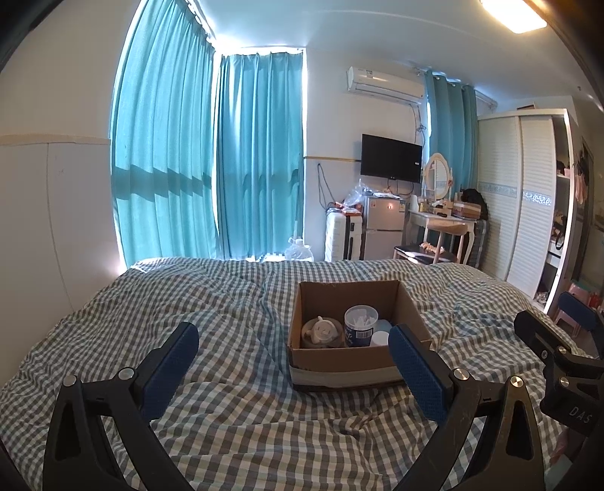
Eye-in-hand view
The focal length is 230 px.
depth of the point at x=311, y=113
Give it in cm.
Somewhere near 205.6 cm.

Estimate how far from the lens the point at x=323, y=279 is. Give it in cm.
Approximately 68.2 cm.

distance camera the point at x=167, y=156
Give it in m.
Estimated at 1.214 m.

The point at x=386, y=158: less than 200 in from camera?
Yes.

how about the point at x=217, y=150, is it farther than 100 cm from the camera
Yes.

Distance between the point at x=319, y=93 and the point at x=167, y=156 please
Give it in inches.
Estimated: 67.4 in.

